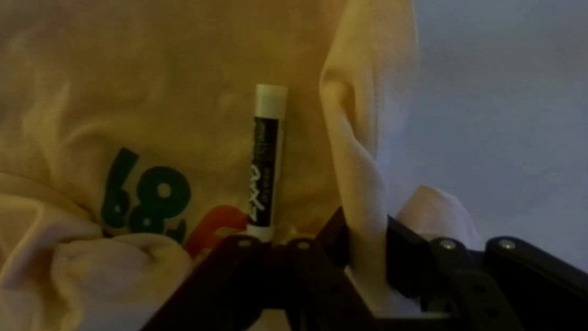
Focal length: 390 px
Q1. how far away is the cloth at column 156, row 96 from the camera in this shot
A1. 23.3 cm

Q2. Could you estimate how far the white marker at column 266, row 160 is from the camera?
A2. 22.8 cm

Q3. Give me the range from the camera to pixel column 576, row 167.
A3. 24.7 cm

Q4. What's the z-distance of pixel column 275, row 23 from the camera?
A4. 22.8 cm

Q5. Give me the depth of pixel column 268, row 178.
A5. 23.0 cm

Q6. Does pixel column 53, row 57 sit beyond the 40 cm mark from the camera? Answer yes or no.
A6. No

